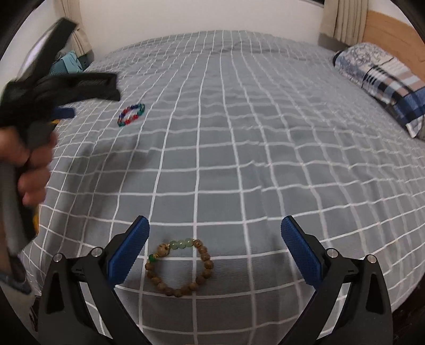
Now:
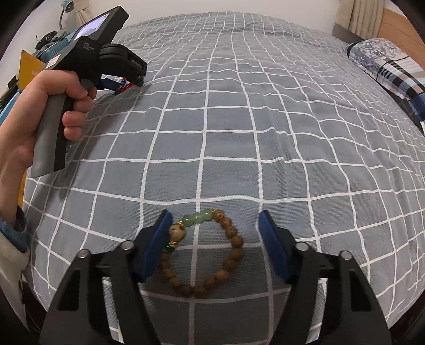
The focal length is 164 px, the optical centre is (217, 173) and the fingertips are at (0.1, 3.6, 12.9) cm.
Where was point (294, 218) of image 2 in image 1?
[270, 235]
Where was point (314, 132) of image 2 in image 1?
[290, 159]
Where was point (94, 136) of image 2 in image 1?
[104, 171]
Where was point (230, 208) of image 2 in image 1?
[219, 231]
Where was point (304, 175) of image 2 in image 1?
[277, 200]
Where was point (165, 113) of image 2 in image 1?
[164, 153]
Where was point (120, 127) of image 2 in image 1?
[127, 164]
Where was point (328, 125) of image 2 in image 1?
[305, 150]
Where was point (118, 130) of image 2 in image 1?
[126, 168]
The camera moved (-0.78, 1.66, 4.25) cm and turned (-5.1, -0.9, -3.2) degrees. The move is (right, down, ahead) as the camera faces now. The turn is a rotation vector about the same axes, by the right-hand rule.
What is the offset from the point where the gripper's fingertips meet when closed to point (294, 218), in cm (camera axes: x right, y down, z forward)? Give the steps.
Same point in image 1: (270, 235)
Lens distortion: too large to triangulate
Depth by eye ~ 11.1 cm
Right of the camera ~ 5.8 cm
Down from the camera ~ 3.4 cm
From the fingertips = (right, down, depth) - fingertips = (5.8, 3.4, 11.1) - (0.1, 3.6, 12.9) = (5.7, -0.2, -1.8) cm
Is that point where the fingertips would close? no
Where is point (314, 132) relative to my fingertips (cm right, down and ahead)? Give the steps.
Same point in image 1: (290, 159)
Lens distortion: too large to triangulate
Depth by eye ~ 16.1 cm
Right of the camera ~ 11.2 cm
Down from the camera ~ -4.7 cm
From the fingertips = (right, down, depth) - fingertips = (11.2, -4.7, 16.1) - (0.1, 3.6, 12.9) = (11.1, -8.3, 3.2) cm
Is that point where the fingertips would close? no
